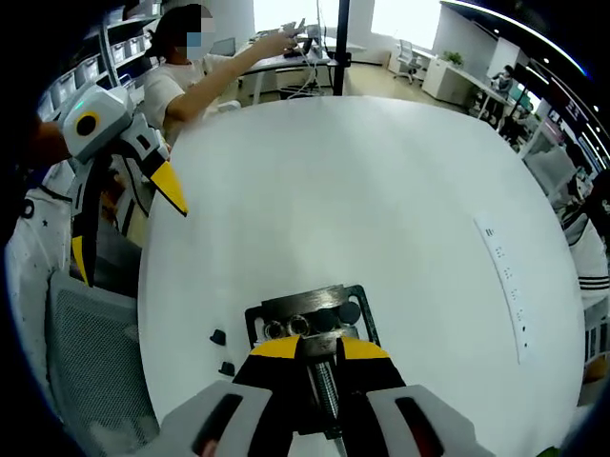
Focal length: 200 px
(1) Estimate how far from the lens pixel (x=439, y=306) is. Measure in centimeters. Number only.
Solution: 22.1
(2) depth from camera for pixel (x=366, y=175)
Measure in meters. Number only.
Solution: 0.317
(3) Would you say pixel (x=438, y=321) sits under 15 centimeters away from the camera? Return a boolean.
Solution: false
